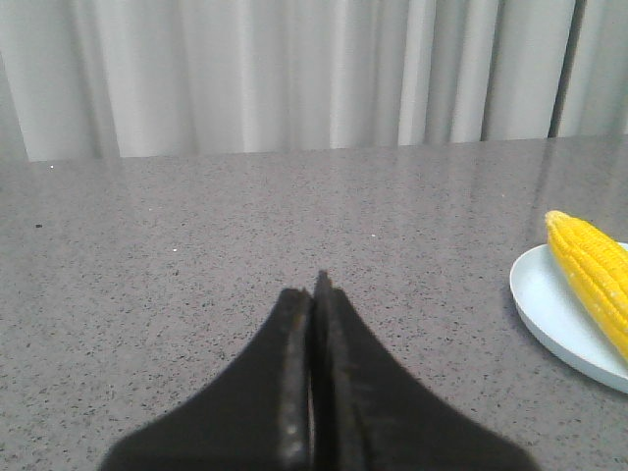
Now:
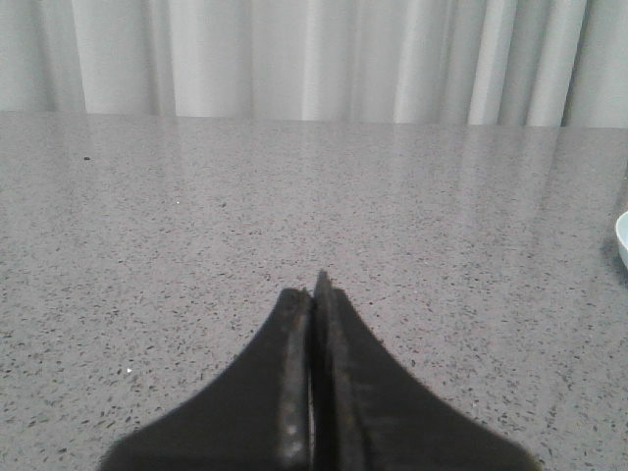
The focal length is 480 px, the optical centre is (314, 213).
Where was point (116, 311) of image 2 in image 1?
[91, 404]
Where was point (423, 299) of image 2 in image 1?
hidden
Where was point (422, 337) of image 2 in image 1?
hidden
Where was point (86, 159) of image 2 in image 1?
[37, 222]
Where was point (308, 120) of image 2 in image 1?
[250, 152]
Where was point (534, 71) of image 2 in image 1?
[454, 91]
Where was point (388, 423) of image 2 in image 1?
on the gripper
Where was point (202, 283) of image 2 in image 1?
[164, 363]
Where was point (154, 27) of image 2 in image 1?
[89, 72]
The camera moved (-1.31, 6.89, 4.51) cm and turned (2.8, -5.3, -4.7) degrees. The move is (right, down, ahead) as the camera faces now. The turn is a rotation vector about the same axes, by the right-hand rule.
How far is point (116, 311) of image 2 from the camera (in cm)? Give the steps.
In image 1: (91, 404)
Lens distortion: small
Corrected for the turn = (91, 404) rotated by (-2.8, 5.3, 4.7) degrees = (124, 407)
Shift in y = 407 - 311 = 96 px
Pixels from centre = 407 - 213 = 194 px
Depth = (focal length · move down - pixels from centre · move ahead) / shift = (480 · 6.89 - 194 · 4.51) / 96 = (3307.2 - 874.94) / 96 = 2432.26 / 96 = 25.3 cm
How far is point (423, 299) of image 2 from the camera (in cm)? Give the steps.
In image 1: hidden, so can't triangulate
Depth ≈ 27.6 cm
